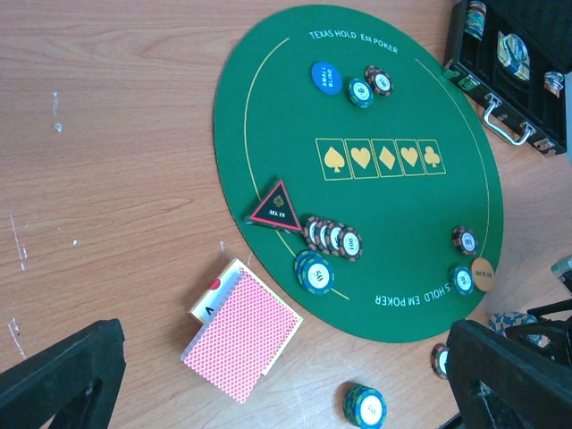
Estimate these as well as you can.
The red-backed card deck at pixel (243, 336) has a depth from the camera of 0.306 metres.
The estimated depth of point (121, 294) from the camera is 0.302 metres.
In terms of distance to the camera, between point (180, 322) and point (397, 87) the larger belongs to point (397, 87).
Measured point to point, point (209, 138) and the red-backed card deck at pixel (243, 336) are 0.205 metres apart.
